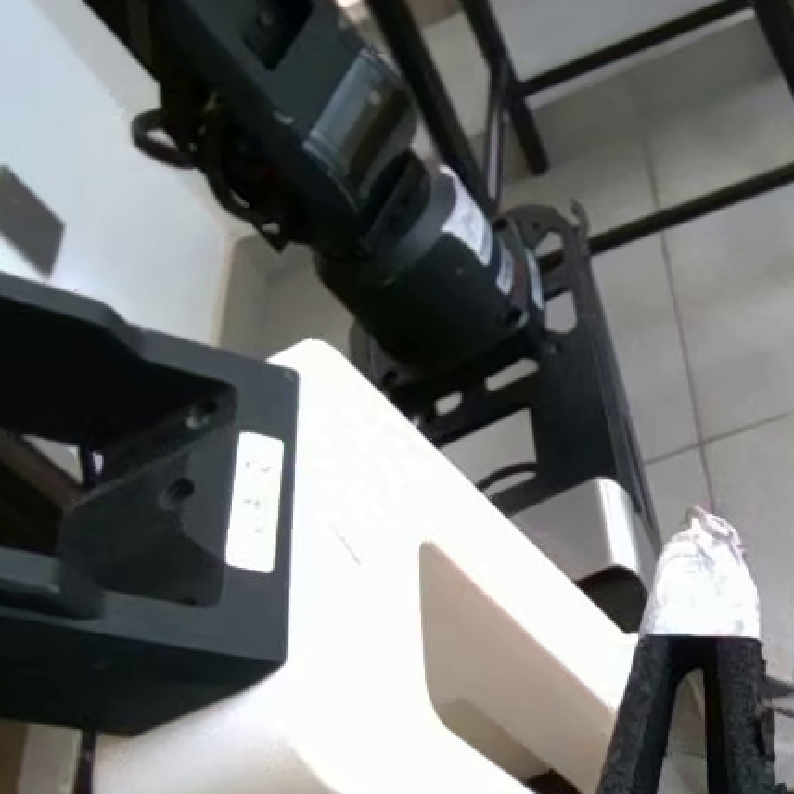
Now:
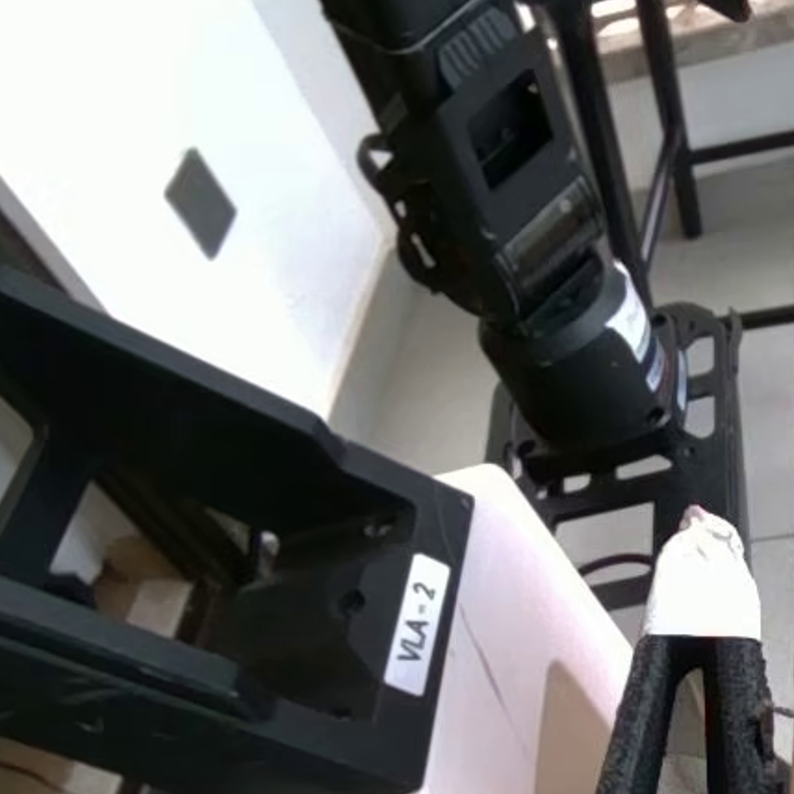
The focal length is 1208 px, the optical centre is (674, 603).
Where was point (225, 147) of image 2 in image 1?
[32, 155]
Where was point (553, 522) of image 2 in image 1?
[433, 447]
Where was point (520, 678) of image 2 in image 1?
[387, 556]
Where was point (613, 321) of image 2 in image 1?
[448, 225]
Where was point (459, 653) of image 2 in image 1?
[308, 527]
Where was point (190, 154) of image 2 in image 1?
[1, 173]
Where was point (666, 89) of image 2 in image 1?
[483, 22]
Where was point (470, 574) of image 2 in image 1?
[307, 447]
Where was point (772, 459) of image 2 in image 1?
[658, 369]
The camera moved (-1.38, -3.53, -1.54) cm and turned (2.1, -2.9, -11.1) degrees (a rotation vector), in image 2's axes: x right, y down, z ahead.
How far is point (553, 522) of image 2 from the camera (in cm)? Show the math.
Match in image 1: (433, 447)
Lens distortion: small
With the camera's turn undone = (433, 447) rotated by (-2.1, 2.9, 11.1) degrees = (526, 456)
Shift in y = 456 - 522 = -66 px
Pixels from centre = 456 - 603 = -147 px
Depth = (focal length * move down - pixels from centre * move ahead) / shift = (1208 * (-3.53) - (-147) * (-1.54)) / (-66) = (-4264.24 - 226.38) / (-66) = -4490.62 / (-66) = 68.0 cm
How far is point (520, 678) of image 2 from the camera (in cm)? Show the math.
Match in image 1: (387, 556)
Lens distortion: small
With the camera's turn undone = (387, 556) rotated by (-2.1, 2.9, 11.1) degrees = (461, 552)
Shift in y = 552 - 678 = -126 px
Pixels from centre = 552 - 603 = -51 px
Depth = (focal length * move down - pixels from centre * move ahead) / shift = (1208 * (-3.53) - (-51) * (-1.54)) / (-126) = (-4264.24 - 78.54) / (-126) = -4342.78 / (-126) = 34.5 cm
